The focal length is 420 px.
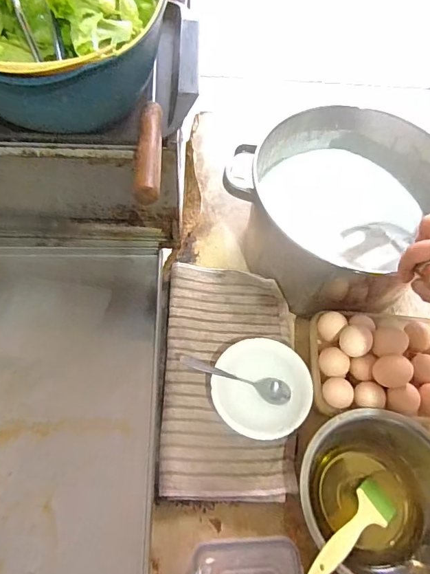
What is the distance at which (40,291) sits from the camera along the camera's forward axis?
66.6cm

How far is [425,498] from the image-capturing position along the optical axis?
0.564m

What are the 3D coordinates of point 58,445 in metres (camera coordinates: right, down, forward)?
(-0.206, 0.207, 0.548)

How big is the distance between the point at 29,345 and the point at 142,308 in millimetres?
178

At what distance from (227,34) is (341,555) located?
2.690 meters

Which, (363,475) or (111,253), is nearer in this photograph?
(363,475)

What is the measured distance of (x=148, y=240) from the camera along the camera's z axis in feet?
2.357

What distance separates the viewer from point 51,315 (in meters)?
0.646

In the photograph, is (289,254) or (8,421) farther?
(289,254)

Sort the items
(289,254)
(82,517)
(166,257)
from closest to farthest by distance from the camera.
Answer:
(82,517), (289,254), (166,257)

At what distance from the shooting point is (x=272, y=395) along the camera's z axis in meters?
0.594

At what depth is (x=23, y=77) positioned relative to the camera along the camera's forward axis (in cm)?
37.8

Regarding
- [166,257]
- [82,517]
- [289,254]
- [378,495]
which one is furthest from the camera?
[166,257]

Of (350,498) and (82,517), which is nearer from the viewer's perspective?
(82,517)

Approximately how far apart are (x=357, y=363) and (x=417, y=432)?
0.109 meters

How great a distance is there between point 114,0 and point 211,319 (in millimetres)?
449

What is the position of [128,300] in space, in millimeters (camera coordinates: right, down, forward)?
(-137, 21, 651)

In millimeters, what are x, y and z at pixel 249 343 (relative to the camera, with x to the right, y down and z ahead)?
(48, 82, 619)

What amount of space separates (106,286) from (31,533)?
0.341 m

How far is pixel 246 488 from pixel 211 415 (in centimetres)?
10.4

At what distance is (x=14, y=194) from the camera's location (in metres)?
0.596

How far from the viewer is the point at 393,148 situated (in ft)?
2.326

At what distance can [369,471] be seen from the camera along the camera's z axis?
0.599 metres
